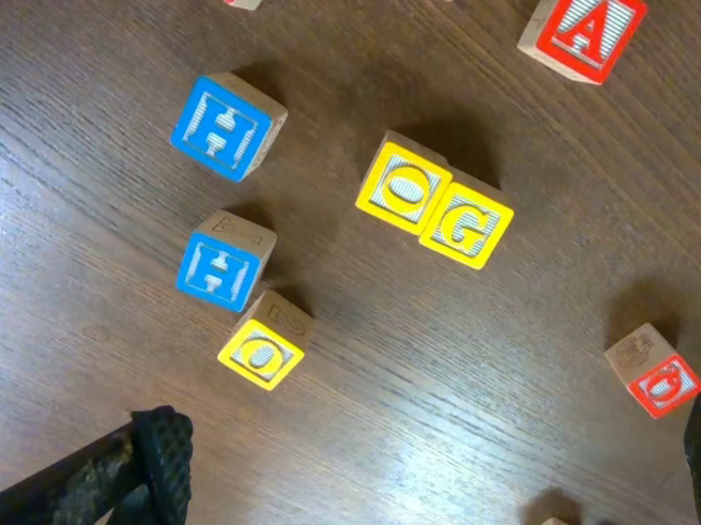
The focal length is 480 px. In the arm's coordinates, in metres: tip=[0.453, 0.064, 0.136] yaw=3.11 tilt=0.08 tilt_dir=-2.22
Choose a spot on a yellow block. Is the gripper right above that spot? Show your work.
Yellow block: at (405, 183)
Going straight down, the gripper lands at: (410, 238)
Error right in the image ~ -0.003 m
Error up in the image ~ 0.024 m
Image right, in the arm's axes = (cos(yaw), sin(yaw)) = (cos(3.11), sin(3.11)) = (-1.000, 0.032)
Image up, in the arm's axes = (-sin(yaw), cos(yaw)) = (-0.032, -1.000)
Move = error right * image right + error up * image up = -0.003 * (-1.000, 0.032) + 0.024 * (-0.032, -1.000) = (0.002, -0.024) m
Goal = tip + move = (0.453, 0.064) + (0.002, -0.024) = (0.455, 0.040) m
Distance to move = sqrt(0.002**2 + (-0.024)**2) = 0.024 m
Lined up (within 0.02 m)? 0.024 >= 0.02, so no
